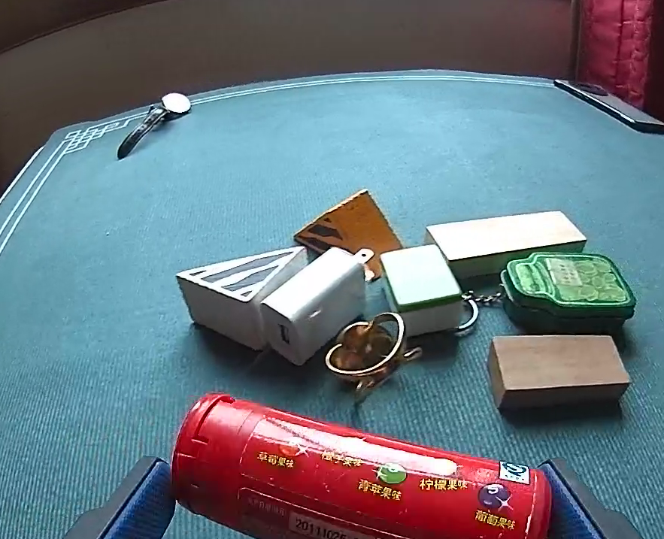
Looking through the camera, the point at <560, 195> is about 299 millimetres away.
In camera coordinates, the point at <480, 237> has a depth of 233 millimetres.
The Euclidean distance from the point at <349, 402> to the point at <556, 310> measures 101 millimetres.
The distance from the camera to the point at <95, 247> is 274 millimetres.
